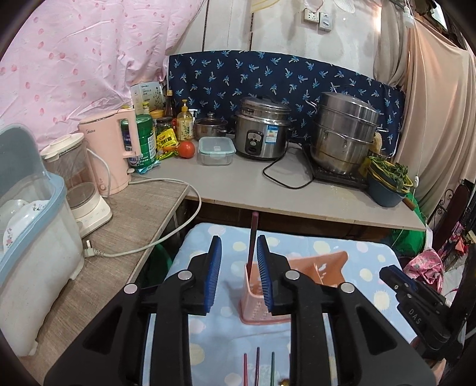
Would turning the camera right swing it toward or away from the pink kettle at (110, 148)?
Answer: away from
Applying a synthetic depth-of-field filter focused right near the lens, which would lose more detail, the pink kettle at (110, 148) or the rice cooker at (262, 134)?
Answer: the rice cooker
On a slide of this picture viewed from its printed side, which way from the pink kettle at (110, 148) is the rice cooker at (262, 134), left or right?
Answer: right
